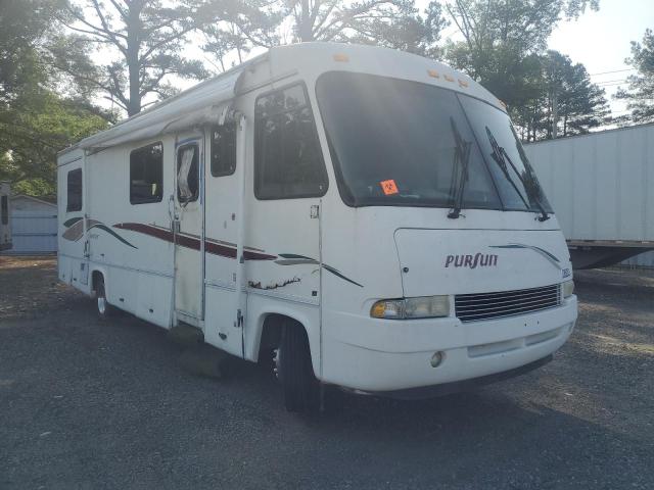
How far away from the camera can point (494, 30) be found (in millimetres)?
28266

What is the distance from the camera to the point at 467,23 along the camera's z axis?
93.0ft

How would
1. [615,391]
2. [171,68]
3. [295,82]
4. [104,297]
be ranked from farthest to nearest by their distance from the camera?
1. [171,68]
2. [104,297]
3. [615,391]
4. [295,82]

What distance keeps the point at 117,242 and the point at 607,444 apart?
245 inches

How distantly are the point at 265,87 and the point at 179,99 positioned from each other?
2111 mm

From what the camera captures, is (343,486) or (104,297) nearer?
(343,486)

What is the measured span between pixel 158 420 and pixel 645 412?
4.02 meters

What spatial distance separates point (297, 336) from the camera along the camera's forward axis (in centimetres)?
426

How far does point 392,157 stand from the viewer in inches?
153

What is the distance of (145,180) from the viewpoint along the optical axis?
21.7ft

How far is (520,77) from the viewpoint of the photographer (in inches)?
993

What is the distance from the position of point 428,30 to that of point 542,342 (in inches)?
686

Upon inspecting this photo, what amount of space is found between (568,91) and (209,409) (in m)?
48.5

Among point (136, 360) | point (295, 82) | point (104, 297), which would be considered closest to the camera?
point (295, 82)

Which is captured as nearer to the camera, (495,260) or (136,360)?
(495,260)

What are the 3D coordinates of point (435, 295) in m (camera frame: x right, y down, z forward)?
(0.70, 0.33, 3.55)

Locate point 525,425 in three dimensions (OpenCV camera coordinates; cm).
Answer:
(156, 141, 432)

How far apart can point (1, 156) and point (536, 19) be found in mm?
25889

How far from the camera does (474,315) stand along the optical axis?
3.73 meters

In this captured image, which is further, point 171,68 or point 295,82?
point 171,68

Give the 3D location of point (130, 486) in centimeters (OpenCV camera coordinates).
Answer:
(-121, 149, 339)

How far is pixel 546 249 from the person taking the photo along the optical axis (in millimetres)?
4312

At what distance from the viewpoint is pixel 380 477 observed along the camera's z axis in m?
3.50
